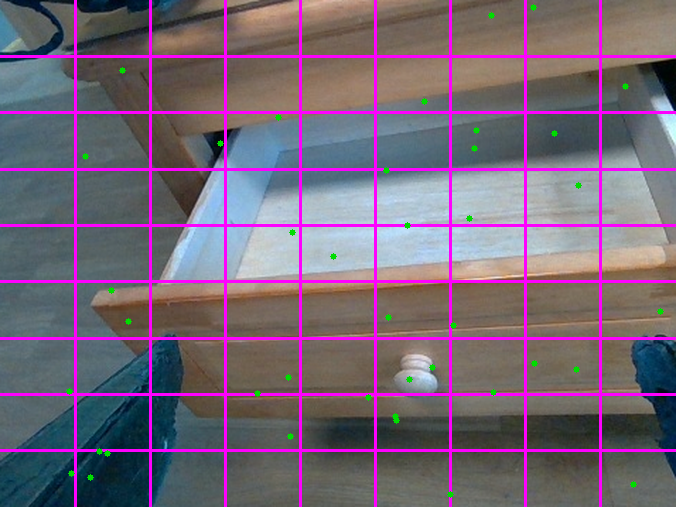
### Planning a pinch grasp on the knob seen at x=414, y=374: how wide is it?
In reality, the knob seen at x=414, y=374 is 23 mm wide.

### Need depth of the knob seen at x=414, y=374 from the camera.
In camera coordinates, the knob seen at x=414, y=374 has a depth of 322 mm.

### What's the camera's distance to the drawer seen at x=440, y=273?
Relative to the camera, the drawer seen at x=440, y=273 sits at a depth of 280 mm.

